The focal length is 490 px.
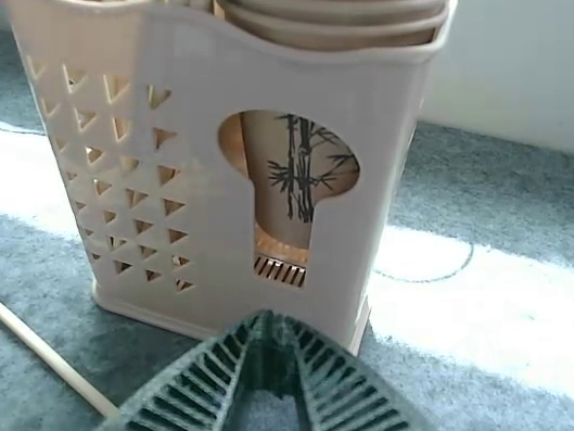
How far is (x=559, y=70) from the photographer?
38.4cm

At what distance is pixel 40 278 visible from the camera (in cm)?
26.5

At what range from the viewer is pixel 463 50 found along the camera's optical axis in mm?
399

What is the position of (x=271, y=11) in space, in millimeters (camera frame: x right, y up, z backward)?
(-4, 55, -134)

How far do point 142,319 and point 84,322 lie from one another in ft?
0.092

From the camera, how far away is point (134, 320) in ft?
0.810

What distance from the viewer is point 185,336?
242 millimetres

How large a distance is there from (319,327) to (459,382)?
0.079 meters

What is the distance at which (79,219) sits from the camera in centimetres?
22.1

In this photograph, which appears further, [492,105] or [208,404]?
[492,105]

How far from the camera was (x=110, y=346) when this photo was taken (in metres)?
0.234

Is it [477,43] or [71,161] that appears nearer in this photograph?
[71,161]

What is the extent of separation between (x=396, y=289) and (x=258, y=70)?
0.566 feet

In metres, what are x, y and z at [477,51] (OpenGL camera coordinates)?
(0.155, 0.133, -0.396)

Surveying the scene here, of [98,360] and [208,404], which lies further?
[98,360]

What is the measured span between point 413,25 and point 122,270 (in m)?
0.171

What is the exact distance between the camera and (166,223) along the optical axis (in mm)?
201

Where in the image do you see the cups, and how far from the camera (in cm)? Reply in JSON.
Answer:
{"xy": [337, 2], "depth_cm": 12.7}
